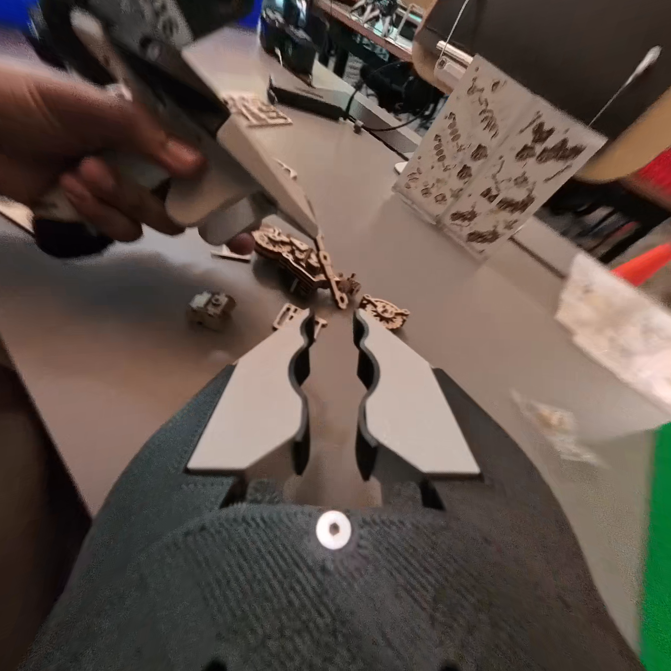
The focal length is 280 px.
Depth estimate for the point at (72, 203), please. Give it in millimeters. I'd say 149 mm.
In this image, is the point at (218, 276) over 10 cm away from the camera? yes
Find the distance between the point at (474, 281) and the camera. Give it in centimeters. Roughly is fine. 36 cm or so.
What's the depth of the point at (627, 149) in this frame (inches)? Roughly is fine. Approximately 12 in.
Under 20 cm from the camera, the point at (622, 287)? no
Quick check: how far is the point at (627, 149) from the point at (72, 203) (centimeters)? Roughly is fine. ~50 cm
